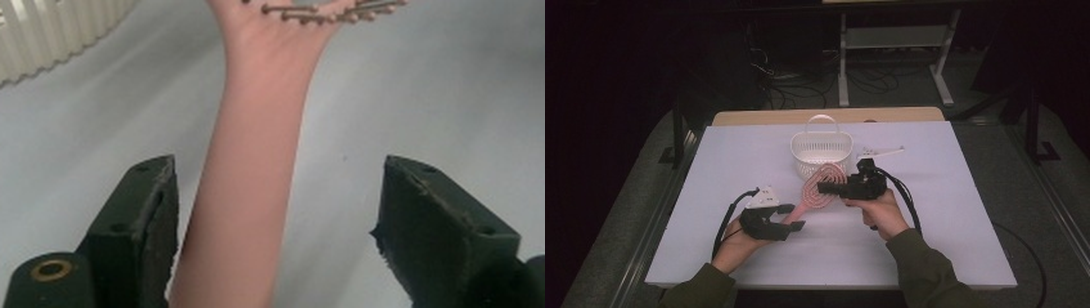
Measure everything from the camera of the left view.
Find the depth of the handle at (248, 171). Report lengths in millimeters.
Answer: ~97 millimeters
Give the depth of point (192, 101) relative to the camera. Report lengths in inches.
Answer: ~7.8 inches
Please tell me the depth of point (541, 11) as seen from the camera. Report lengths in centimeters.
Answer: ~27.5 centimeters
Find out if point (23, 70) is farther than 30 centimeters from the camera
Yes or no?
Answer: no
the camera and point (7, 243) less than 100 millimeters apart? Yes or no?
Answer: no
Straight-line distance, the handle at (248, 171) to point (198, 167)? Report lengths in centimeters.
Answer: ~8.5 centimeters
